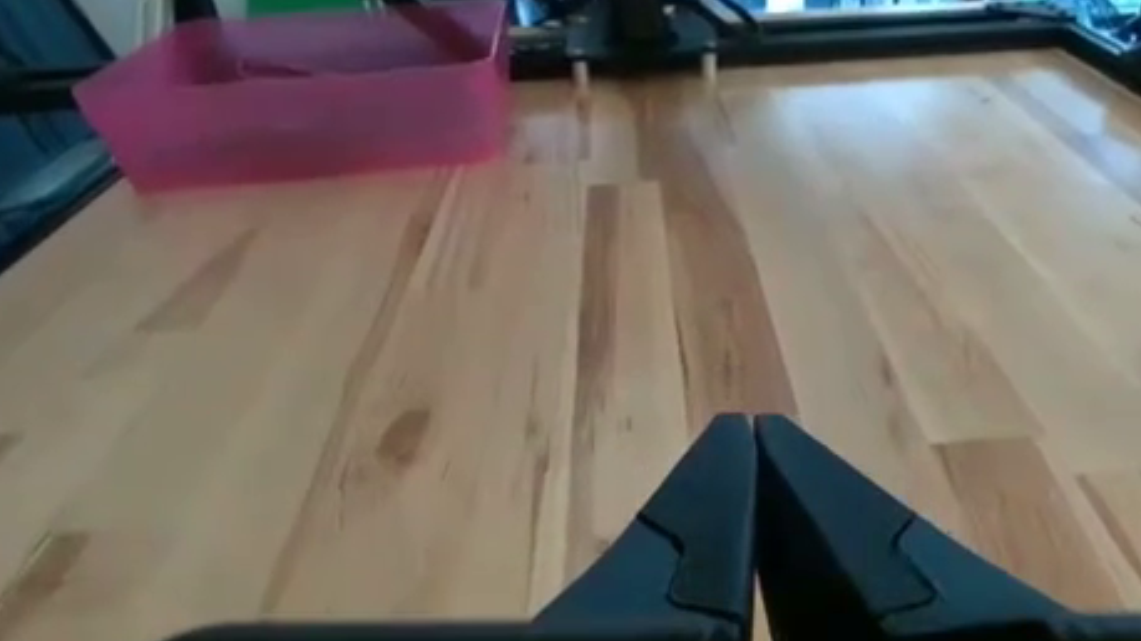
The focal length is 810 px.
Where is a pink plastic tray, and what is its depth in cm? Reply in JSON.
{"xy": [307, 95], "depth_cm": 49.1}
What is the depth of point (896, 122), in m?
0.568
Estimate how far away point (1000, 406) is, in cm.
31.2
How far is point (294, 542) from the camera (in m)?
0.268
